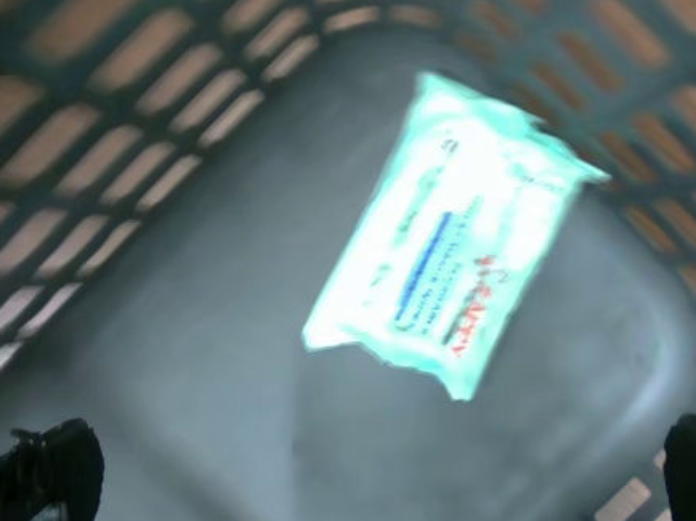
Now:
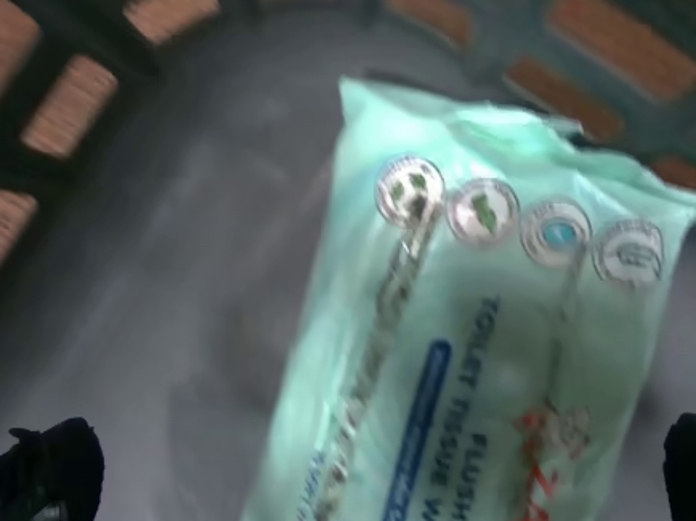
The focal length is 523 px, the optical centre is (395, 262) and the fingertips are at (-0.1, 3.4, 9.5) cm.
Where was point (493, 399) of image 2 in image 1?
[469, 246]
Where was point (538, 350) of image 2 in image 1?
[495, 226]
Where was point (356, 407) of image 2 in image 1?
[400, 236]
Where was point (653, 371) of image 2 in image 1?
[550, 256]
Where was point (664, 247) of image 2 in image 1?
[566, 187]
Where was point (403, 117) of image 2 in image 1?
[453, 97]
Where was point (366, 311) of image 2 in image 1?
[412, 189]
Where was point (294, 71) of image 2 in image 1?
[396, 61]
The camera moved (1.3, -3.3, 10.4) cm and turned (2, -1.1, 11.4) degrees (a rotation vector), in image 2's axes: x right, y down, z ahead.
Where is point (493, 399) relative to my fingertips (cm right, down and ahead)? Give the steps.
In image 1: (469, 246)
Lens distortion: small
Corrected for the turn = (469, 246) rotated by (-2, 1.1, -11.4) degrees = (476, 249)
Disparity in y = 249 - 399 = -150 px
Pixels from centre = 249 - 262 = -13 px
Depth = (focal length * move down - pixels from centre * move ahead) / disparity = (523 * (-3.3) - (-13) * 10.4) / (-150) = (-1725.9 - (-135.2)) / (-150) = -1590.7 / (-150) = 10.6 cm
Right of the camera = (x - centre x) * depth / focal length = (493 - 395) * 10.6 / 523 = 2.0 cm
Down from the camera = (y - centre y) * depth / focal length = (399 - 262) * 10.6 / 523 = 2.8 cm
From the fingertips = (right, down, depth) - fingertips = (2.0, 2.8, 10.6) - (-0.1, 3.4, 9.5) = (2.1, -0.6, 1.1) cm
Between the fingers? maybe
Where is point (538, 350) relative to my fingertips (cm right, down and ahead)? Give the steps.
In image 1: (495, 226)
Lens distortion: small
Corrected for the turn = (495, 226) rotated by (-2, 1.1, -11.4) degrees = (498, 224)
Disparity in y = 224 - 350 = -126 px
Pixels from centre = 224 - 262 = -38 px
Depth = (focal length * move down - pixels from centre * move ahead) / disparity = (523 * (-3.3) - (-38) * 10.4) / (-126) = (-1725.9 - (-395.2)) / (-126) = -1330.7 / (-126) = 10.6 cm
Right of the camera = (x - centre x) * depth / focal length = (538 - 395) * 10.6 / 523 = 2.9 cm
Down from the camera = (y - centre y) * depth / focal length = (350 - 262) * 10.6 / 523 = 1.8 cm
From the fingertips = (right, down, depth) - fingertips = (2.9, 1.8, 10.6) - (-0.1, 3.4, 9.5) = (3.0, -1.6, 1.1) cm
Between the fingers? no
